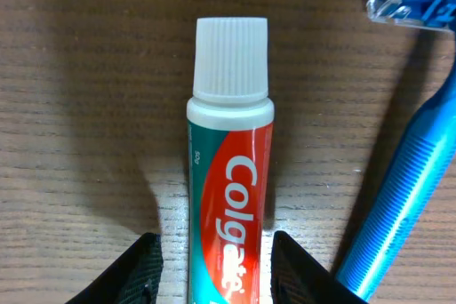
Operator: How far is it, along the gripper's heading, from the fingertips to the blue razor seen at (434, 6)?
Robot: Around 0.5cm forward.
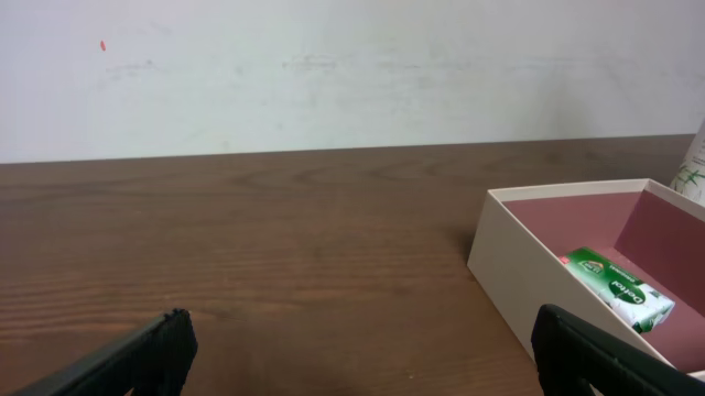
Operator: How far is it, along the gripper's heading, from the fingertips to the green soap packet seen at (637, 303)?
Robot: Around 15.0cm forward.
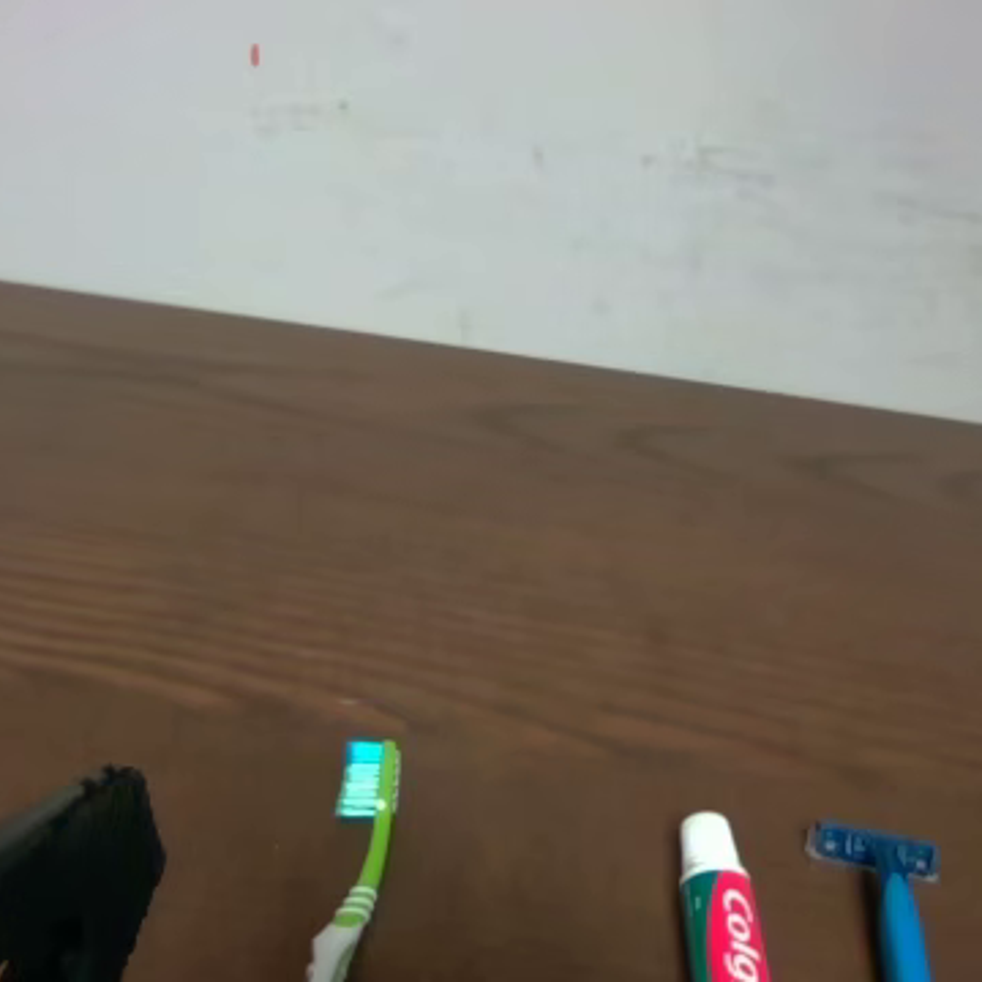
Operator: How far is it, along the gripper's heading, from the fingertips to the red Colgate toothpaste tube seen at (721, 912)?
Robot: Around 10.3cm forward.
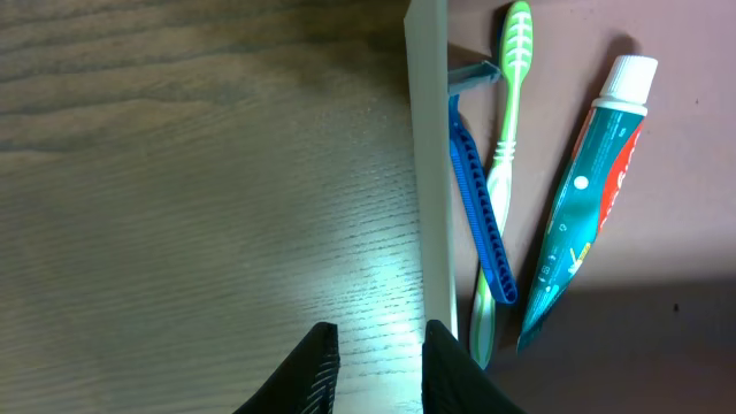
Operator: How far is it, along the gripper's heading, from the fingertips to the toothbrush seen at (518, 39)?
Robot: Around 9.5cm forward.
